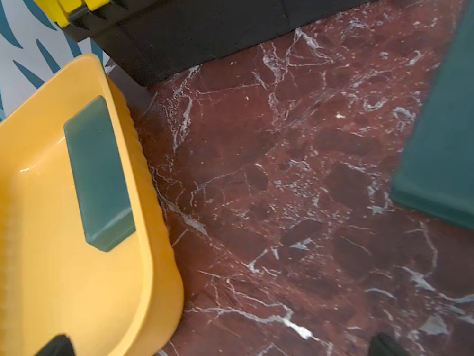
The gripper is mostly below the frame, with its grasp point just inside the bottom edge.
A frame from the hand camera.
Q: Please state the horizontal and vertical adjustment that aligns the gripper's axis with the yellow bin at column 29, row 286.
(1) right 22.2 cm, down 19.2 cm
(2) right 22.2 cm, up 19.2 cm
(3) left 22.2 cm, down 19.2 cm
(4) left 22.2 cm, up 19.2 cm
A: 3
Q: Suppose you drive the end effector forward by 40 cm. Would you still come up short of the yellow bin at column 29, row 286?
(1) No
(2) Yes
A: 1
